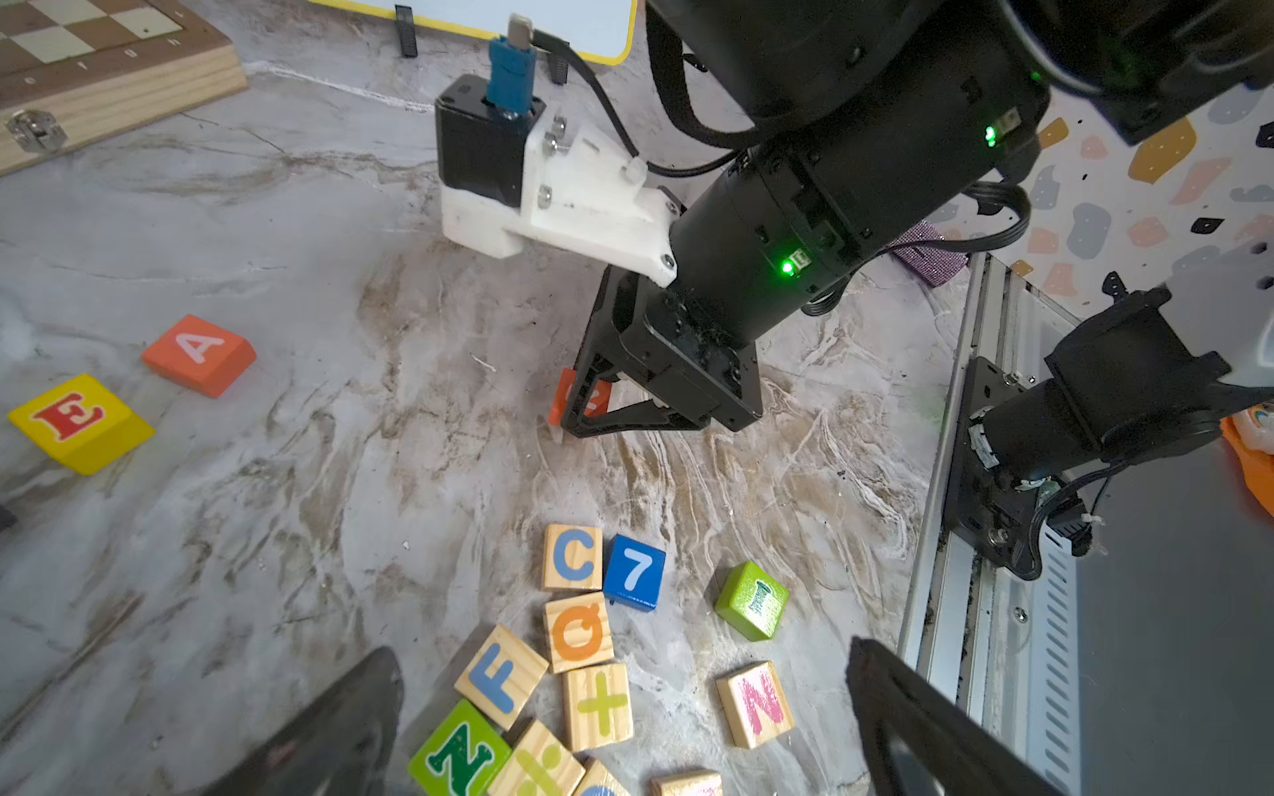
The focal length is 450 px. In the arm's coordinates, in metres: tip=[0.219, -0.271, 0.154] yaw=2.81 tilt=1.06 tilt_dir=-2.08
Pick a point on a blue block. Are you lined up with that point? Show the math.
Blue block: at (634, 568)
Spot straight below the gripper: (540, 694)
Offset right in the image: about 0.043 m
Offset up in the image: about 0.054 m
Image right, in the arm's axes = (cos(yaw), sin(yaw)) = (cos(2.81), sin(2.81)) = (-0.946, 0.326)
Image up, in the arm's axes = (-sin(yaw), cos(yaw)) = (-0.326, -0.946)
Move = offset right * image right + offset up * image up = 0.043 * (-0.946, 0.326) + 0.054 * (-0.326, -0.946) = (-0.058, -0.037) m
New position = tip + move = (0.219, -0.271) + (-0.058, -0.037) = (0.161, -0.308) m
Distance to move = sqrt((-0.058)^2 + (-0.037)^2) = 0.069 m
Lined up (within 0.02 m)? 0.069 >= 0.02, so no
